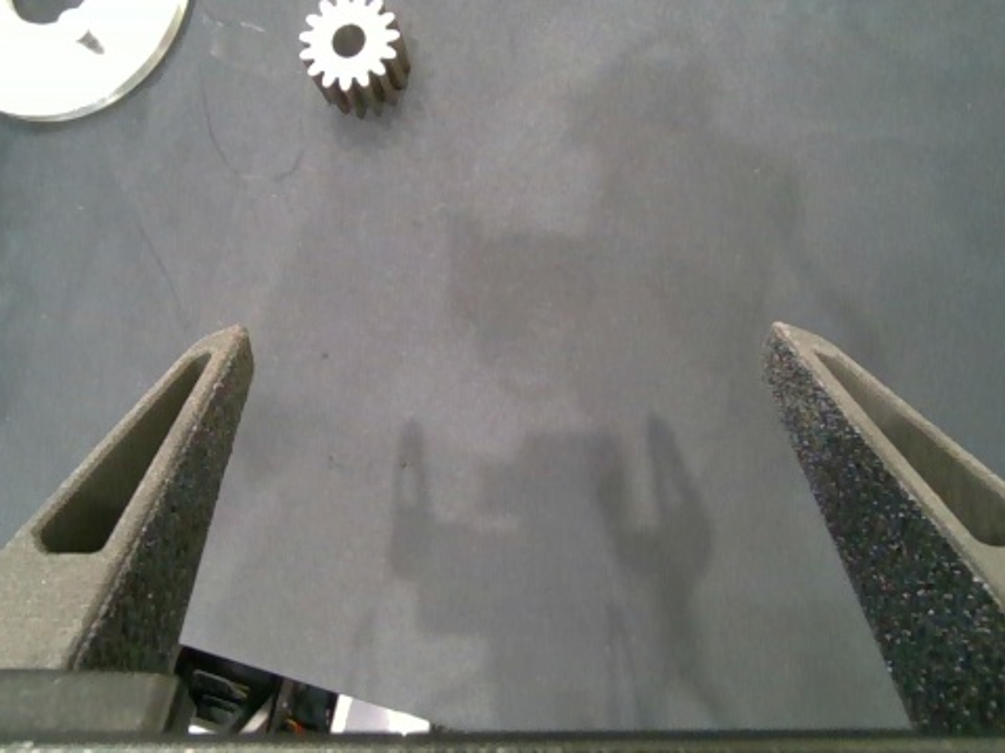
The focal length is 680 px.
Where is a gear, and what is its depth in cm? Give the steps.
Location: (354, 53)
Edges: (309, 71), (401, 37)
Span in pixels = sqrt((401 - 309)^2 + (71 - 37)^2) = 98 px
Real span: about 4.0 cm
Distance = focal length * real span / span in pixels = 680 * 4.0 / 98 = 27.8 cm
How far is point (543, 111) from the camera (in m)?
0.291
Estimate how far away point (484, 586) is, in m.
0.284
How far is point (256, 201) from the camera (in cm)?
30.7
